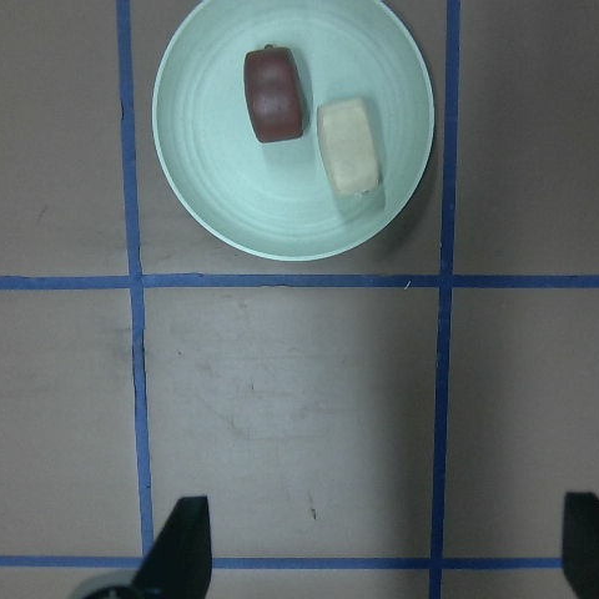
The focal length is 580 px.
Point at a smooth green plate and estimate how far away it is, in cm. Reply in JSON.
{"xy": [263, 196], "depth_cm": 44.0}
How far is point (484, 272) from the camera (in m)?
0.452
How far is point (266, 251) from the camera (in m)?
0.426
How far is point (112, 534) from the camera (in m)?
0.485
